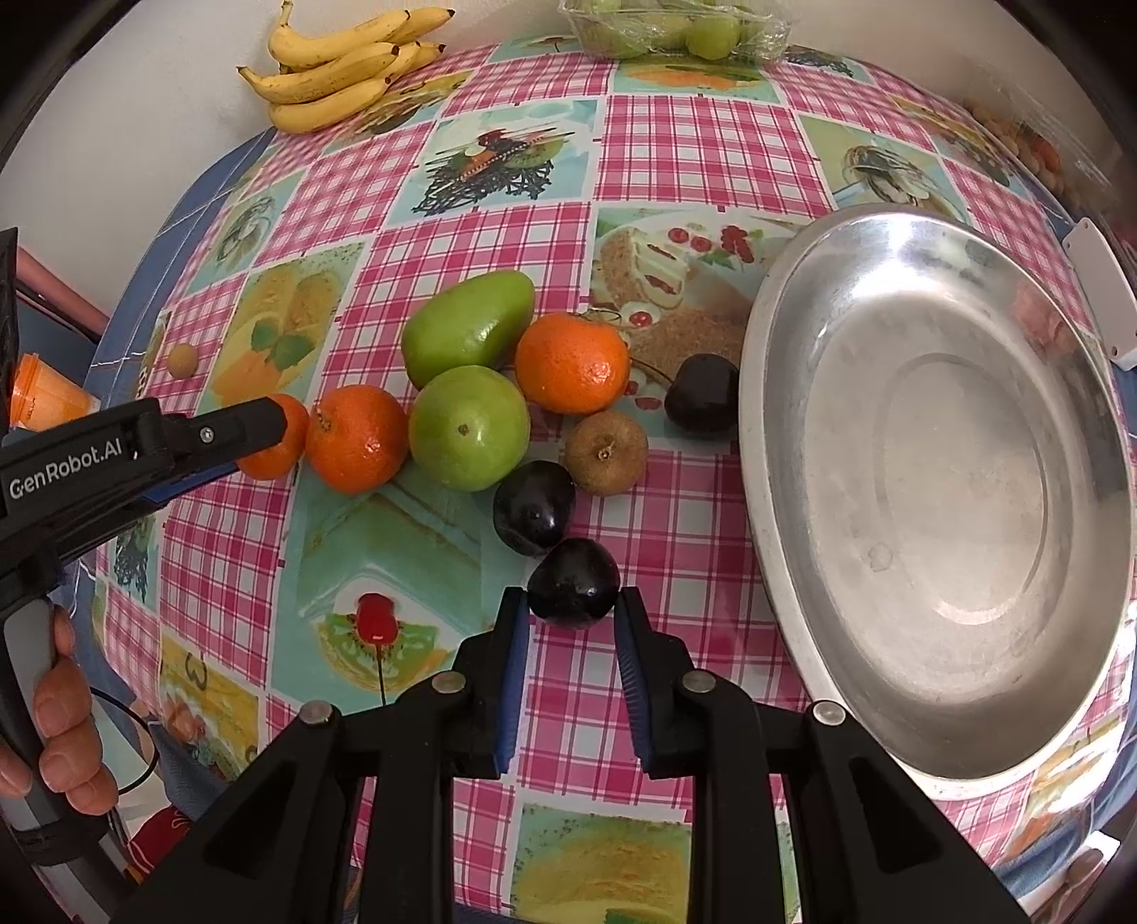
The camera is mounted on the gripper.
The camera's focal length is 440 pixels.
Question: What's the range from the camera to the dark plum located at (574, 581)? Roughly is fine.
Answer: about 11 cm

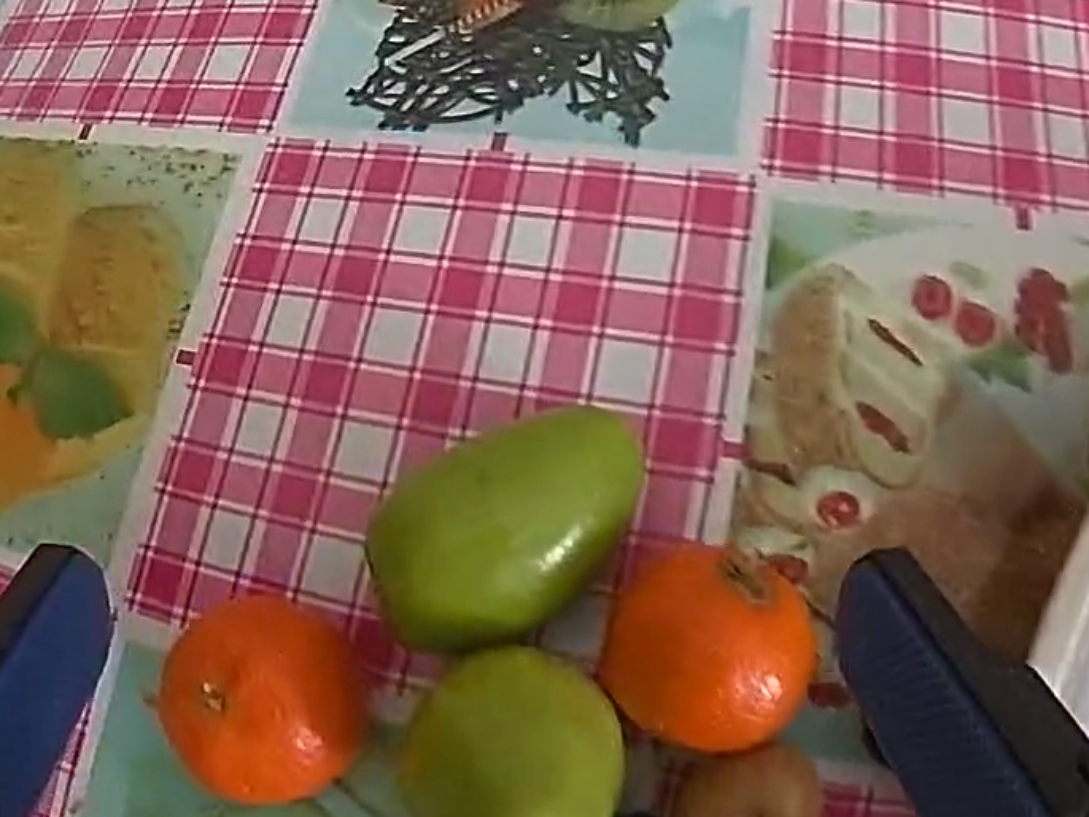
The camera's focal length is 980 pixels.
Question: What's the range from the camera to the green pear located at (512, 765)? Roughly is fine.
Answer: about 13 cm

